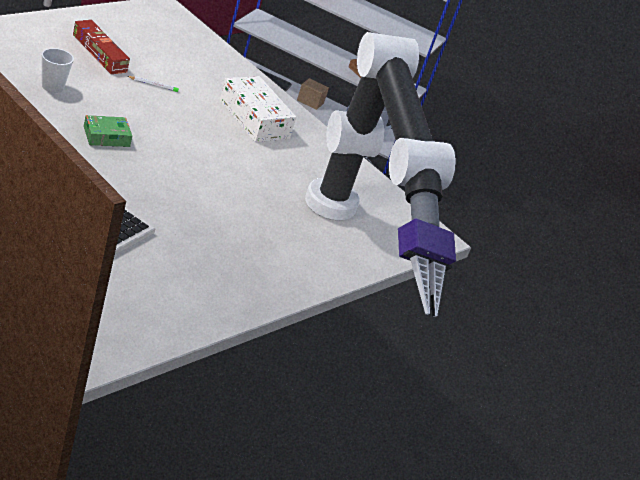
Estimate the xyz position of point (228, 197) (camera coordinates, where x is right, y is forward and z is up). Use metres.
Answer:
(-0.188, 2.374, 0.088)

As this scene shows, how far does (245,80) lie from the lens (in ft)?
8.71

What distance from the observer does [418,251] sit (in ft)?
6.49

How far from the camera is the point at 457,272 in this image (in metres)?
3.60

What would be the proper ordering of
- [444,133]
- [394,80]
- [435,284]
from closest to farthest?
[435,284] → [394,80] → [444,133]

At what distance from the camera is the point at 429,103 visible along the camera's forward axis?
4.45m

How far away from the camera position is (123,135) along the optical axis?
239.5 centimetres

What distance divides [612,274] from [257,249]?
192.4 cm

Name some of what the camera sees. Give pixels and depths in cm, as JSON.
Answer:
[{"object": "box", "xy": [107, 131], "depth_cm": 238.9}]

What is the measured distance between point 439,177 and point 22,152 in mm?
736

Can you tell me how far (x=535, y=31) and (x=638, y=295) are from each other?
1901 millimetres

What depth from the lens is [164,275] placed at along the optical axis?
6.957 feet

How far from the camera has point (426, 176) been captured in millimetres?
2044

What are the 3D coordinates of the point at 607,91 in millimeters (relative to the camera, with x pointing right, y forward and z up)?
(1246, 4994, 643)

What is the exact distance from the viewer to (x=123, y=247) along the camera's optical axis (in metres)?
2.14

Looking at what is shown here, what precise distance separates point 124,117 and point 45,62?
8.15 inches

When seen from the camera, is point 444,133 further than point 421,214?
Yes

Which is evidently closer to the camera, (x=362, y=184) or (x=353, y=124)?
(x=353, y=124)
